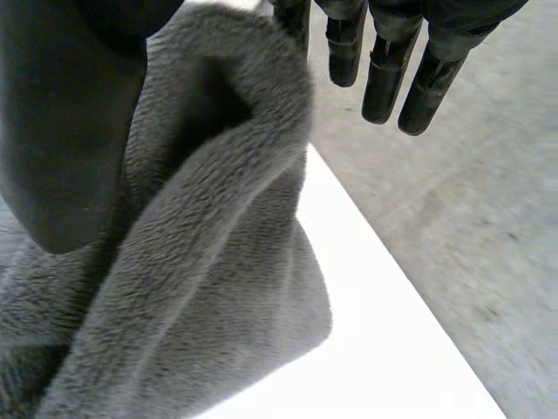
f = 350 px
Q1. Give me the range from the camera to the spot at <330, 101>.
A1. 691 millimetres

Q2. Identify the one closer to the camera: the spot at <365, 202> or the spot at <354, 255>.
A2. The spot at <354, 255>

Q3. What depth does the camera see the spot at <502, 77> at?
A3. 517 millimetres

